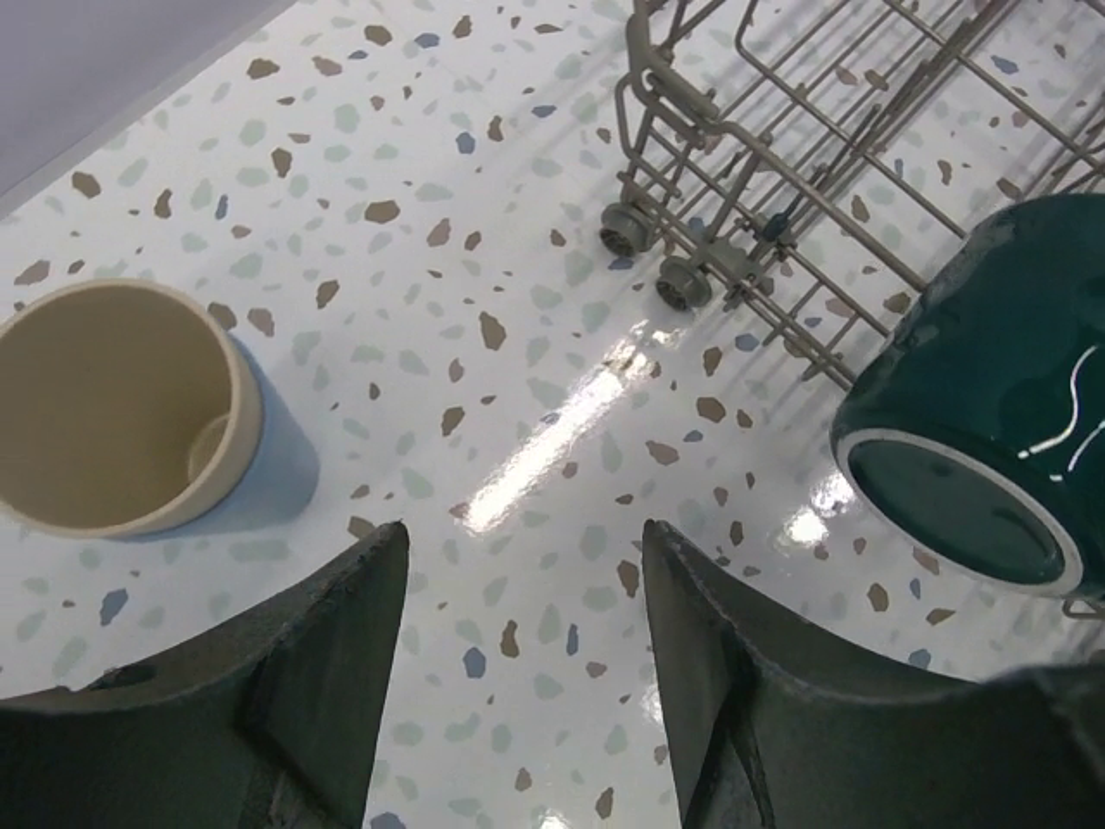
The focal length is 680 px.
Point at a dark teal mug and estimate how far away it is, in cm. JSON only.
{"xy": [969, 436], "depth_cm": 16.3}
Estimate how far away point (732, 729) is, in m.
0.079
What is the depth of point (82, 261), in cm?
38.7
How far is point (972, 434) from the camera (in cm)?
16.3
